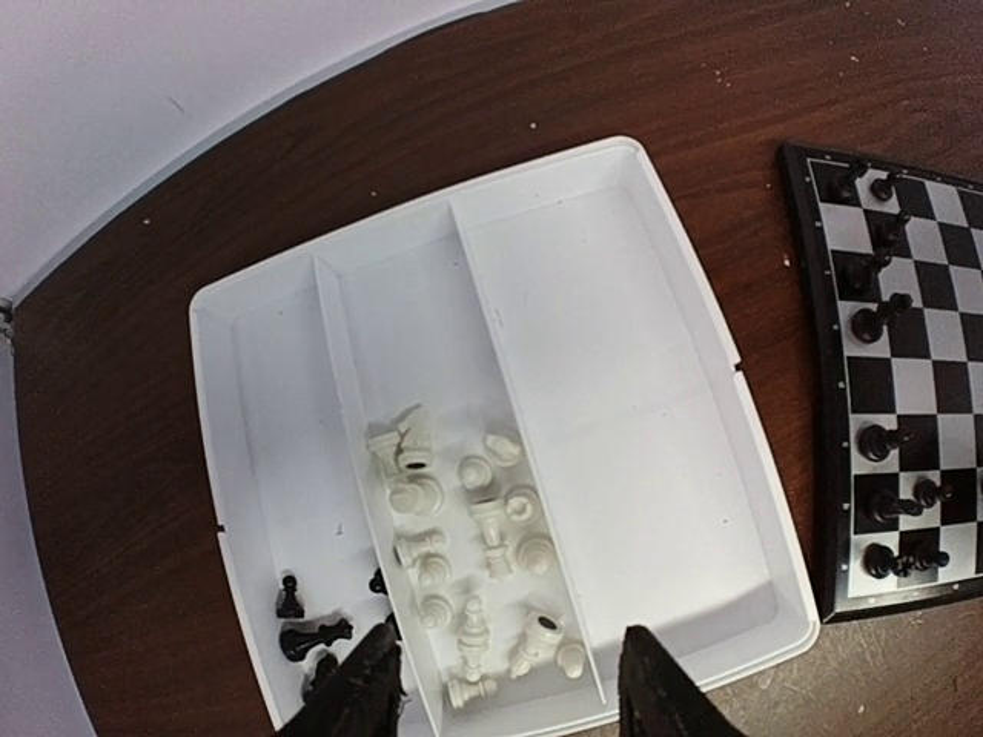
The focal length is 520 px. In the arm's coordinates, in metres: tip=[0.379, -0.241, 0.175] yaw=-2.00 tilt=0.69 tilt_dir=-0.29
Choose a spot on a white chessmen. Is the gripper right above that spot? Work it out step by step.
White chessmen: at (463, 691)
Where the gripper would land: (546, 573)
Error right in the image: about -0.041 m
Error up in the image: about -0.063 m
Image right, in the arm's axes = (cos(yaw), sin(yaw)) = (cos(-2.00), sin(-2.00)) = (-0.416, -0.909)
Image up, in the arm's axes = (-sin(yaw), cos(yaw)) = (0.909, -0.416)
Move = error right * image right + error up * image up = -0.041 * (-0.416, -0.909) + (-0.063) * (0.909, -0.416) = (-0.040, 0.063) m
Goal = tip + move = (0.379, -0.241) + (-0.040, 0.063) = (0.339, -0.178) m
Distance to move = sqrt((-0.040)^2 + 0.063^2) = 0.075 m
Lined up (within 0.02 m)? 0.075 >= 0.02, so no
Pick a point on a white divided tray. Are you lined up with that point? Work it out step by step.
White divided tray: at (533, 298)
Where the gripper would land: (546, 573)
Error right in the image: about -0.006 m
Error up in the image: about 0.142 m
Image right, in the arm's axes = (cos(yaw), sin(yaw)) = (cos(-2.00), sin(-2.00)) = (-0.416, -0.909)
Image up, in the arm's axes = (-sin(yaw), cos(yaw)) = (0.909, -0.416)
Move = error right * image right + error up * image up = -0.006 * (-0.416, -0.909) + 0.142 * (0.909, -0.416) = (0.132, -0.054) m
Goal = tip + move = (0.379, -0.241) + (0.132, -0.054) = (0.511, -0.295) m
Distance to move = sqrt(0.132^2 + (-0.054)^2) = 0.143 m
Lined up (within 0.02 m)? 0.143 >= 0.02, so no
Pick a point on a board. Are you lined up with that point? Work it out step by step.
Board: at (913, 380)
Where the gripper would land: (546, 573)
Error right in the image: about 0.210 m
Error up in the image: about 0.089 m
Image right, in the arm's axes = (cos(yaw), sin(yaw)) = (cos(-2.00), sin(-2.00)) = (-0.416, -0.909)
Image up, in the arm's axes = (-sin(yaw), cos(yaw)) = (0.909, -0.416)
Move = error right * image right + error up * image up = 0.210 * (-0.416, -0.909) + 0.089 * (0.909, -0.416) = (-0.006, -0.228) m
Goal = tip + move = (0.379, -0.241) + (-0.006, -0.228) = (0.373, -0.469) m
Distance to move = sqrt((-0.006)^2 + (-0.228)^2) = 0.228 m
Lined up (within 0.02 m)? 0.228 >= 0.02, so no
